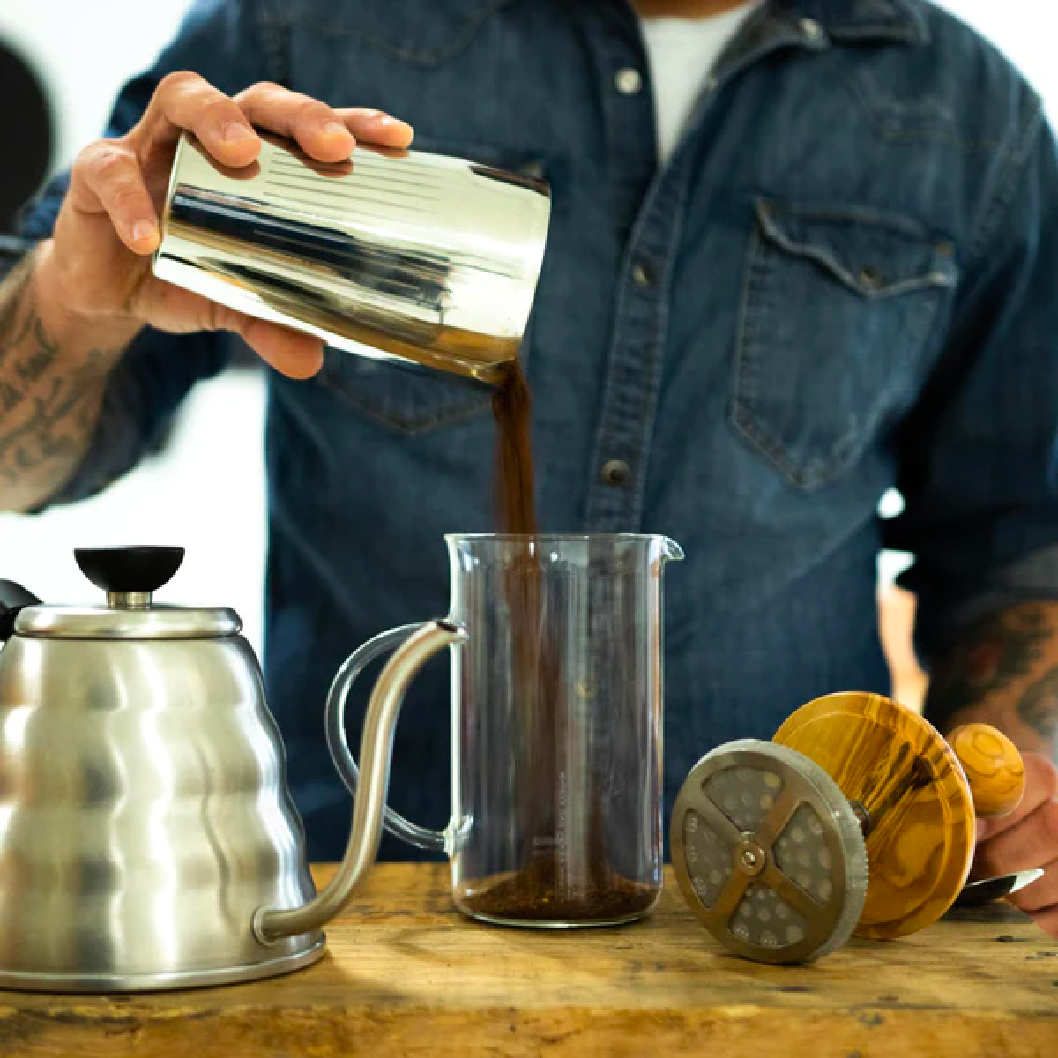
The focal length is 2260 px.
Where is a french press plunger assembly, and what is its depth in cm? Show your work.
Location: (838, 827)
Edge pixels: (679, 884), (1021, 760)
Span in pixels = √((1021 - 679)² + (884 - 760)²) = 364 px
Actual span ≈ 14.9 cm
Distance from the camera = focal length × actual span / span in pixels = 2260 × 14.9 / 364 = 92.5 cm
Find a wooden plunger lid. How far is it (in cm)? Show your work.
Location: (894, 803)
Edge pixels: (847, 693), (940, 916)
Span in pixels = √((940 - 847)² + (916 - 693)²) = 242 px
Actual span ≈ 10.1 cm
Distance from the camera = focal length × actual span / span in pixels = 2260 × 10.1 / 242 = 94.3 cm
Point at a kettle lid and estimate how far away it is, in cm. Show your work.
Location: (127, 602)
Edge pixels: (18, 614), (233, 610)
Span in pixels = √((233 - 18)² + (614 - 610)²) = 215 px
Actual span ≈ 8.6 cm
Distance from the camera = focal length × actual span / span in pixels = 2260 × 8.6 / 215 = 90.4 cm
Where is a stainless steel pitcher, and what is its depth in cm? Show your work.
Location: (362, 251)
Edge pixels: (164, 216), (535, 279)
Span in pixels = √((535 - 164)² + (279 - 216)²) = 376 px
Actual span ≈ 16.6 cm
Distance from the camera = focal length × actual span / span in pixels = 2260 × 16.6 / 376 = 99.8 cm
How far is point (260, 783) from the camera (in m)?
0.91
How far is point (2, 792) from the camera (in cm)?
88.5
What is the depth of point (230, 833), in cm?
88.8
